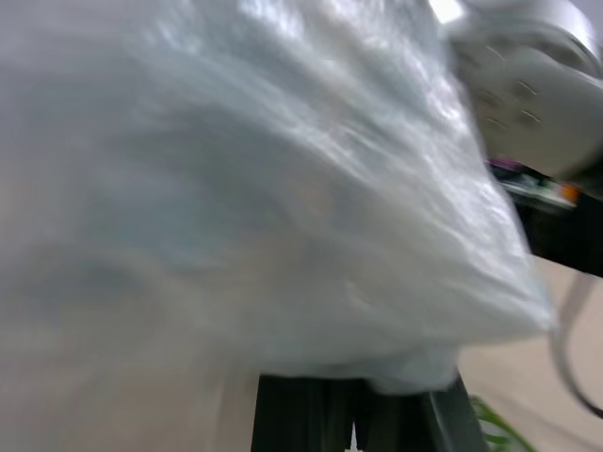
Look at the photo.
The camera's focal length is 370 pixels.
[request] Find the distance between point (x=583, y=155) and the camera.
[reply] roughly 13.5 cm
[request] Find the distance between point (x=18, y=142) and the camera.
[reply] roughly 8.8 cm
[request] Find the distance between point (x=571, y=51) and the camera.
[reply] roughly 12.3 cm
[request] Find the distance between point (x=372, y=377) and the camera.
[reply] roughly 6.2 cm
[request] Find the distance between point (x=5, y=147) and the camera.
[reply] roughly 9.0 cm
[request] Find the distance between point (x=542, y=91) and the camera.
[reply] roughly 12.5 cm
